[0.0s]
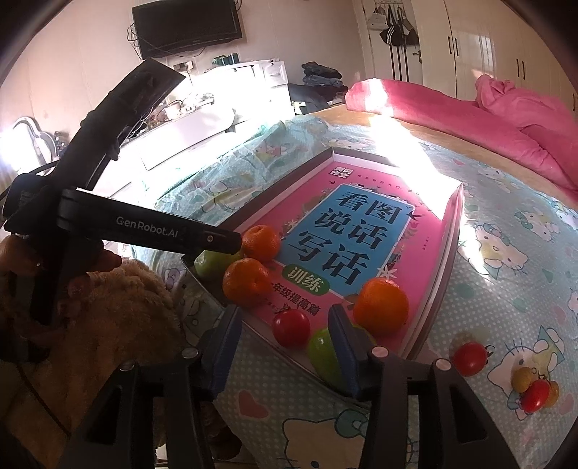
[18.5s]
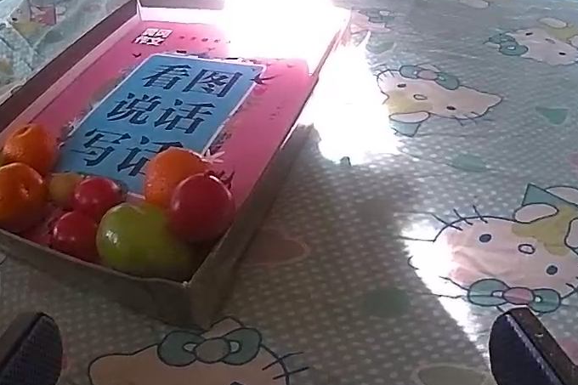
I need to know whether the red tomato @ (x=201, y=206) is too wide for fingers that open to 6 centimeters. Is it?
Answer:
No.
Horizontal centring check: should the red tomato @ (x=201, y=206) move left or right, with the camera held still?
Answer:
Right.
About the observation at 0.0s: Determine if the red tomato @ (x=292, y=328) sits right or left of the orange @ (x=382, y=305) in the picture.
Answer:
Left.
